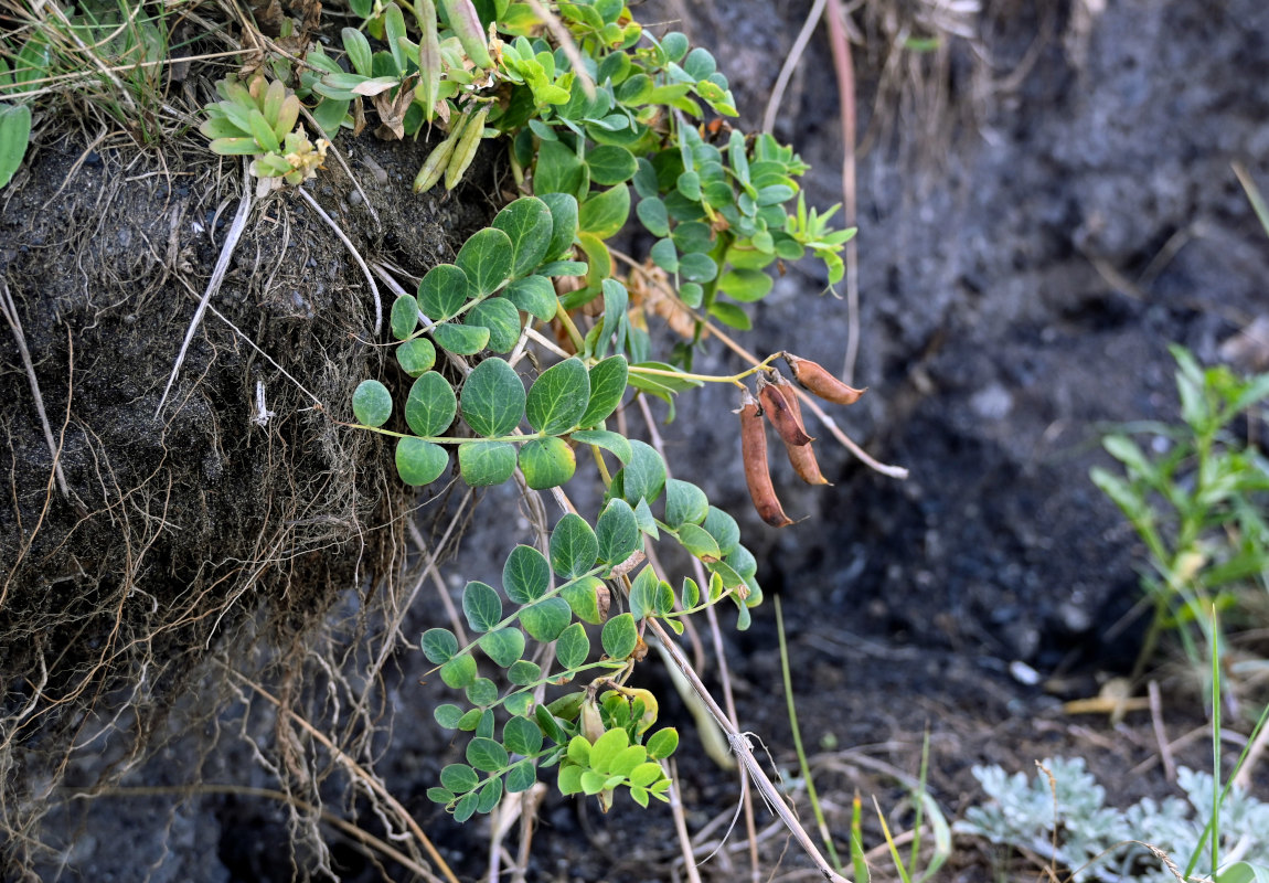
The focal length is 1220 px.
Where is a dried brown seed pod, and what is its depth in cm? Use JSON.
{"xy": [758, 464], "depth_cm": 44.0}
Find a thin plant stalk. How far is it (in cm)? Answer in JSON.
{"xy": [798, 740], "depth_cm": 54.0}
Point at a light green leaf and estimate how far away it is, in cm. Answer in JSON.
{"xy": [492, 399], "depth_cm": 39.4}
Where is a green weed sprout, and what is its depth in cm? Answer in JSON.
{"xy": [263, 133], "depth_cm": 39.3}
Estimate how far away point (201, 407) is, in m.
0.418
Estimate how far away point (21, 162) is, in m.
0.411
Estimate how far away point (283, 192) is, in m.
0.411
